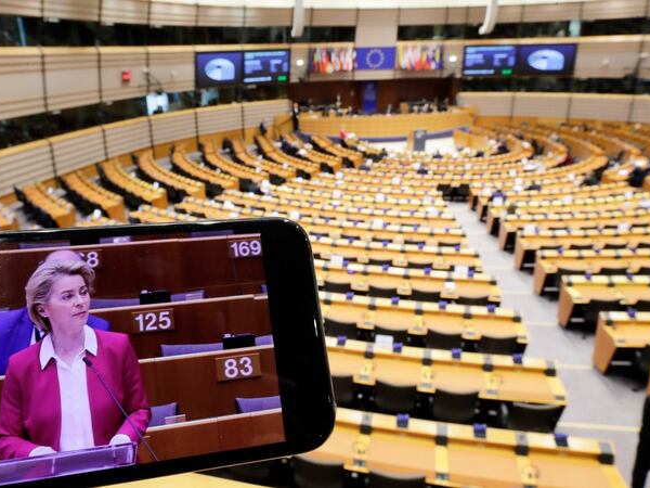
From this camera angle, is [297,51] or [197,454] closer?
[197,454]

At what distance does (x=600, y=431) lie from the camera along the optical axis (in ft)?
19.9

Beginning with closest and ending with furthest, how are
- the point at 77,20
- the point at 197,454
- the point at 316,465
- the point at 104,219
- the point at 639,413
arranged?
the point at 197,454 → the point at 316,465 → the point at 639,413 → the point at 104,219 → the point at 77,20

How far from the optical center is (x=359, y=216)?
1271cm

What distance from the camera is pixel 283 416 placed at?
4.27 feet

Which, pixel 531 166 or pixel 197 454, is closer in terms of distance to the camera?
pixel 197 454

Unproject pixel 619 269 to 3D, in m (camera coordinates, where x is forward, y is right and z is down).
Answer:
(9.03, 5.32, 0.46)

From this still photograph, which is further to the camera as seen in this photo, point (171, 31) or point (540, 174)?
point (171, 31)

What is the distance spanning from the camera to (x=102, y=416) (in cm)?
129

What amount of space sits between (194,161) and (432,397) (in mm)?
19178

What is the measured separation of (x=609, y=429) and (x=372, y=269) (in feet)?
13.9

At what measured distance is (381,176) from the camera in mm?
17743

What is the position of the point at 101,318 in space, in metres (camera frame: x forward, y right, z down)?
(1.39, -0.64, 0.21)

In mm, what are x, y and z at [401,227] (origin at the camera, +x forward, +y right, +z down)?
(11634, 1793, -396)

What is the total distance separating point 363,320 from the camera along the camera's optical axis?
7129mm

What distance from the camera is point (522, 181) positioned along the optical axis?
52.6 ft

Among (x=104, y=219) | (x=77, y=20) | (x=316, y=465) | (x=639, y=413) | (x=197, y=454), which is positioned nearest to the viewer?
(x=197, y=454)

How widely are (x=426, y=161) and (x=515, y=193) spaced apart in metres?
6.88

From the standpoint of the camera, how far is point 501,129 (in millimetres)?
28130

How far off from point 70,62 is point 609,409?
18.8 metres

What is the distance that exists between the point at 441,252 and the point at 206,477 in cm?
843

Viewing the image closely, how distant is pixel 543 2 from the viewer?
27.5 metres

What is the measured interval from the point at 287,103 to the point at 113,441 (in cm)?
2848
